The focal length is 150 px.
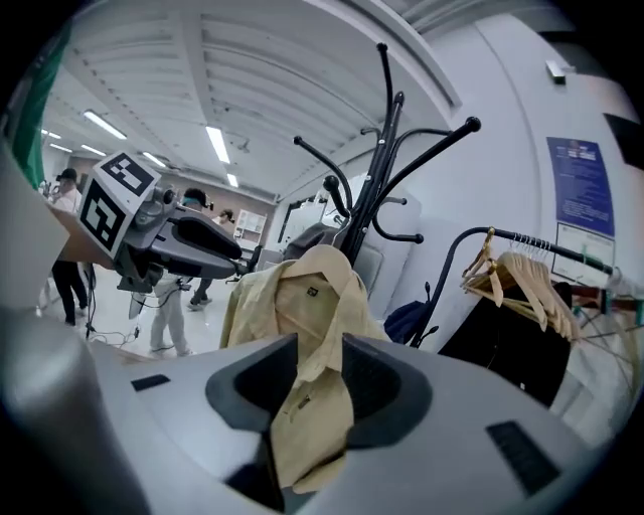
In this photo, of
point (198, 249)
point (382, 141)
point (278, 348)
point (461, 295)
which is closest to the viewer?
point (278, 348)

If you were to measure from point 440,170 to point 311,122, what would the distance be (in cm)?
155.3

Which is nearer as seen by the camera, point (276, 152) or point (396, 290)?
point (396, 290)

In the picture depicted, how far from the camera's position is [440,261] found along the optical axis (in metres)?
0.644

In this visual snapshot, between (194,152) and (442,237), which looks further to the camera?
(194,152)

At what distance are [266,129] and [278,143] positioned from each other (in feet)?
1.139

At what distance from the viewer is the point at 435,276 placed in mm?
644

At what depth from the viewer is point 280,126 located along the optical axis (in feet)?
5.341

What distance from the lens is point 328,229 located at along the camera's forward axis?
293 mm

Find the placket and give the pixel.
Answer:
(323, 354)

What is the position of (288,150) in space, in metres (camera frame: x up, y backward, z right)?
(1.819, -2.228, -0.567)

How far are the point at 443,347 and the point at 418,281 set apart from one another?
13.49 inches

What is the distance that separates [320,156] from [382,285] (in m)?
0.617

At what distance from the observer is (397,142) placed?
26.9 centimetres

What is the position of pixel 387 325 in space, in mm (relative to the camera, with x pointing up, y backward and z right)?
(-253, -515, 246)

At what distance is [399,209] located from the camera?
26.13 inches

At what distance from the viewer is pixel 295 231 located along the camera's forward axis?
4.600ft

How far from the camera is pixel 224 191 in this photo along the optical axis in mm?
3632
